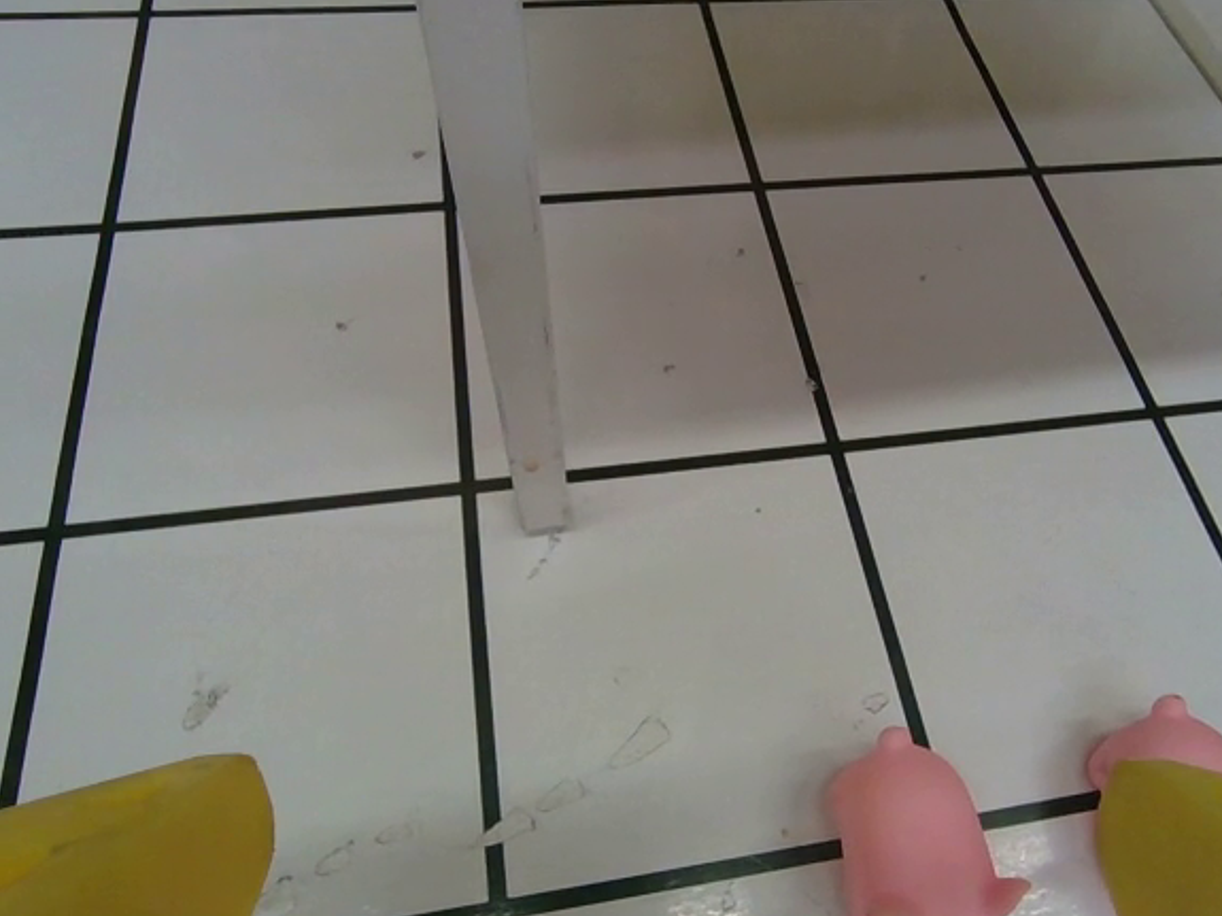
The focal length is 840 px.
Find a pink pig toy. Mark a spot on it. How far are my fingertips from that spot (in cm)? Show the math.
Where the fingertips would meet: pixel (684, 799), depth ≈ 9.4 cm
Pink pig toy: pixel (927, 897), depth ≈ 15.9 cm
Forward = object depth - fingertip depth = 15.9 - 9.4 = 6.5 cm
Right of the fingertips ≈ 4.7 cm
Down from the fingertips ≈ 4.3 cm
Straight-line distance = sqrt(forward^2 + right^2 + down^2) = sqrt(6.5^2 + 4.7^2 + 4.3^2) = 9.1 cm
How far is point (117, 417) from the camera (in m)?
0.219
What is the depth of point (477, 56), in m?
0.100
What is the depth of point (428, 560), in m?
0.209
